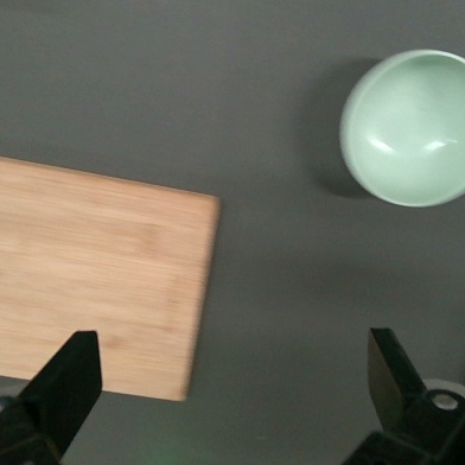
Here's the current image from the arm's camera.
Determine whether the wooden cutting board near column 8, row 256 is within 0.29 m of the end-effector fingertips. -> No
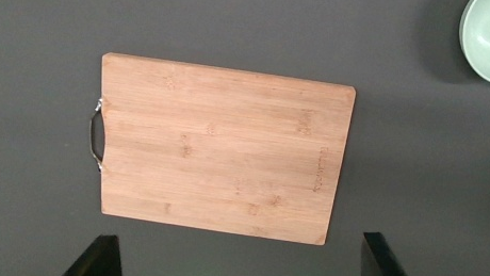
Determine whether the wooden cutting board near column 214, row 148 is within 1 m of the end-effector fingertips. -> Yes
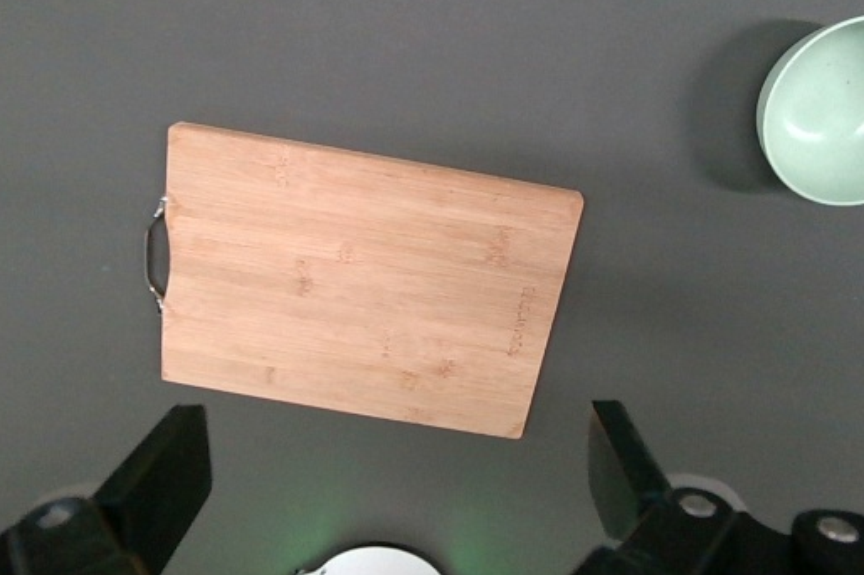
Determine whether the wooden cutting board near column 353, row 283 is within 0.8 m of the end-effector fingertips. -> Yes
